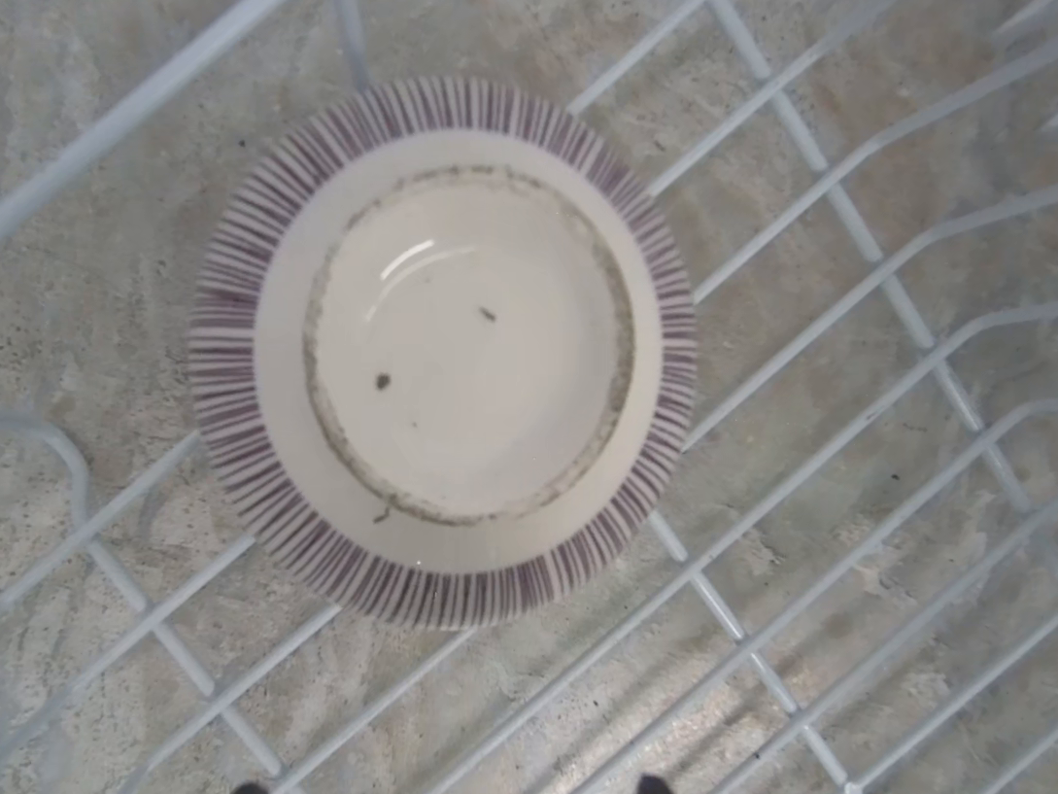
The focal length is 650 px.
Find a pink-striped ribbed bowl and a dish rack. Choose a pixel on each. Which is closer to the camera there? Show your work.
Pink-striped ribbed bowl: pixel (445, 318), depth: about 10.9 cm
Dish rack: pixel (982, 767), depth: about 20.7 cm
Depths: 10.9 < 20.7
Closer: pink-striped ribbed bowl
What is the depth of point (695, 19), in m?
0.178
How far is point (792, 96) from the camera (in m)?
0.183
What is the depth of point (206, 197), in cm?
17.0
